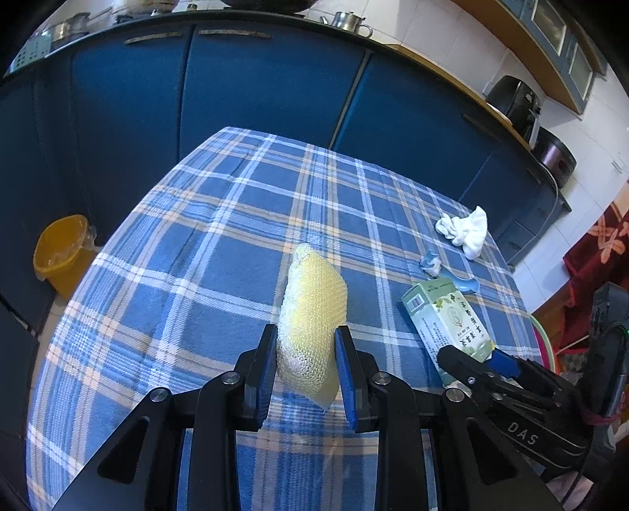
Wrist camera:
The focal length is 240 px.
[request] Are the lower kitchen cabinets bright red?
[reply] No, they're blue.
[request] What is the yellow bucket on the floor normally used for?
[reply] Holding rubbish or other items
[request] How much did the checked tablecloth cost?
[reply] I can't tell the tablecloth's price from the photo.
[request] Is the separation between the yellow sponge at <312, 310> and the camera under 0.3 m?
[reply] yes
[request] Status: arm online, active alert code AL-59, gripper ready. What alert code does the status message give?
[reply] The active alert code is AL-59.
